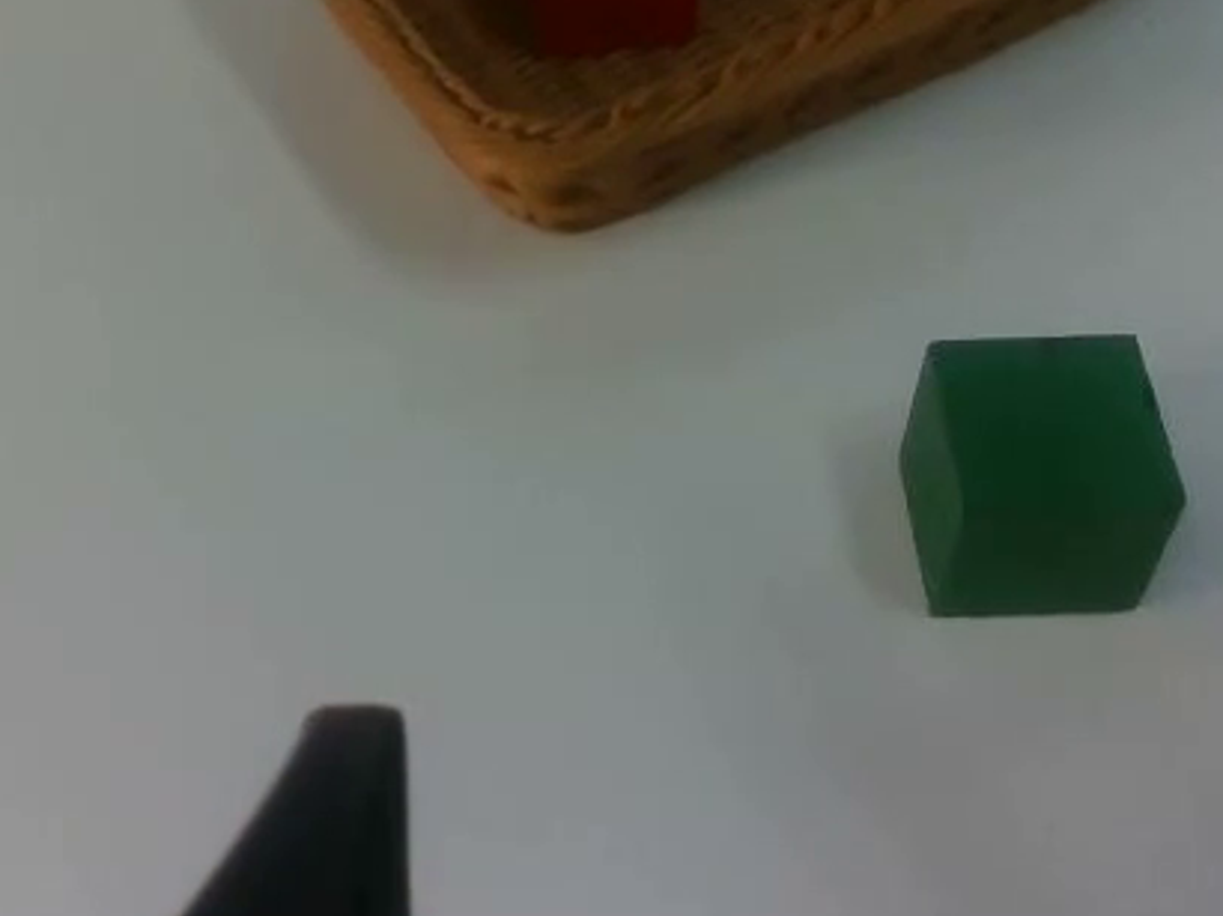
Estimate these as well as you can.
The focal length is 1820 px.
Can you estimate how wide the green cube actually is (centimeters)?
6.8cm
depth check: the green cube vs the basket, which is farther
the basket
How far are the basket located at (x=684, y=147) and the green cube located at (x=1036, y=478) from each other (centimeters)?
14.5cm
